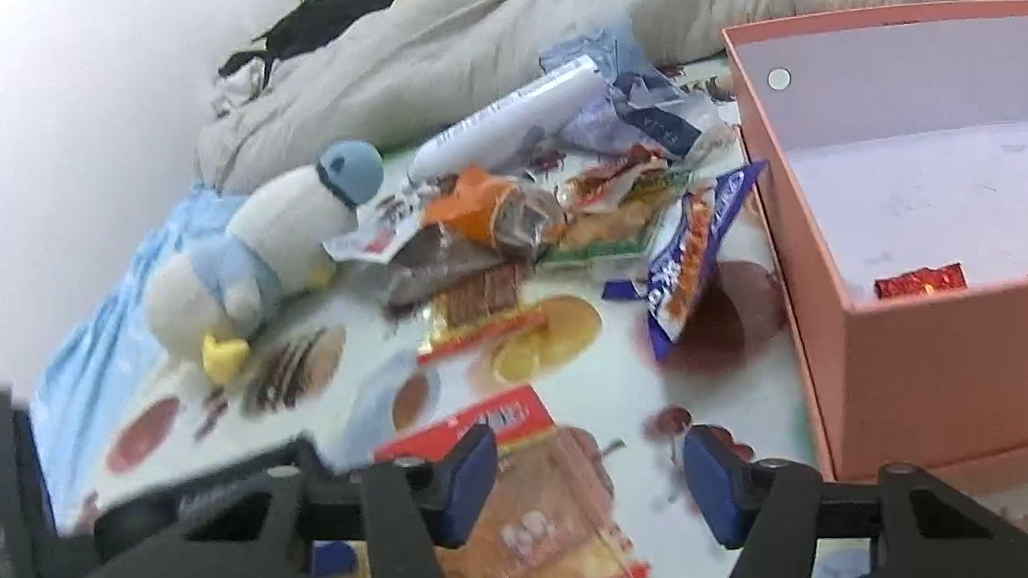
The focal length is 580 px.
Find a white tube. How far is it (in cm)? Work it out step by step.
Position in the image: (541, 107)
Opposite edges: (412, 182), (601, 75)
Apparent span = √((601 - 412)² + (182 - 75)²) = 217 px
Actual span ≈ 21.6 cm
Distance from the camera = focal length · actual span / apparent span = 580 · 21.6 / 217 = 57.7 cm
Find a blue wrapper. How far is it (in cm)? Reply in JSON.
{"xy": [680, 273], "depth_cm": 31.0}
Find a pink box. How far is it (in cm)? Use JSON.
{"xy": [927, 135], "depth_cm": 42.3}
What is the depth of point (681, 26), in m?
0.670
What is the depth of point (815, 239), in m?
0.176
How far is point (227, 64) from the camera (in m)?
1.646
